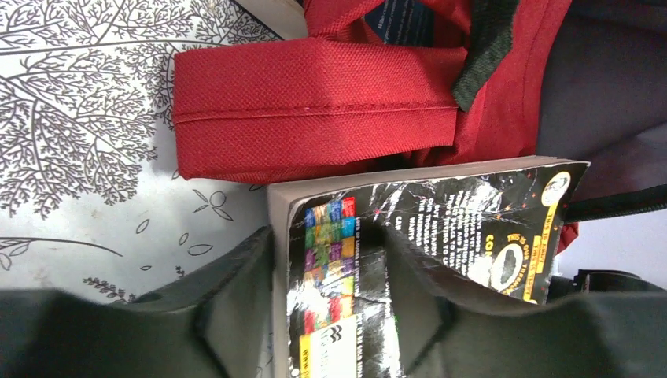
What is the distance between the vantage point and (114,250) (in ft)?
0.363

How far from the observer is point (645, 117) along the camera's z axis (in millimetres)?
239

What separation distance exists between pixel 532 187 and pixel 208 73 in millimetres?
170

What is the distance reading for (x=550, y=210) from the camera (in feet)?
0.653

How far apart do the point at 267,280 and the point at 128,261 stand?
6.0 cm

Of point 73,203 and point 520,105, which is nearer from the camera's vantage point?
point 73,203

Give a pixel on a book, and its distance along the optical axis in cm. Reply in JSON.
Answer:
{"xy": [440, 213], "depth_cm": 15.4}

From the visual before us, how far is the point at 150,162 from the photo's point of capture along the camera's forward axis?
11.8cm

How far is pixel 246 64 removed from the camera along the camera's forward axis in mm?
112

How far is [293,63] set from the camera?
111 mm

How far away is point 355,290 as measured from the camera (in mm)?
140

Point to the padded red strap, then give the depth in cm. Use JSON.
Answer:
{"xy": [315, 102], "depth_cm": 11.3}

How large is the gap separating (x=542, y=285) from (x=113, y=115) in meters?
0.249

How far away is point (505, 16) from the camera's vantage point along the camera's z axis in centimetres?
13.1

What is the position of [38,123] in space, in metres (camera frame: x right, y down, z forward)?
(-0.085, -0.020, 0.095)

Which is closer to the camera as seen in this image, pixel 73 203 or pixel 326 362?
pixel 73 203

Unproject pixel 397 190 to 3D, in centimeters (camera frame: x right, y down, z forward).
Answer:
(2.5, -0.1, 13.8)

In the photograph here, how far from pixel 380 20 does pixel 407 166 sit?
0.079m

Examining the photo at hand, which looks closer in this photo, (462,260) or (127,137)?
(127,137)
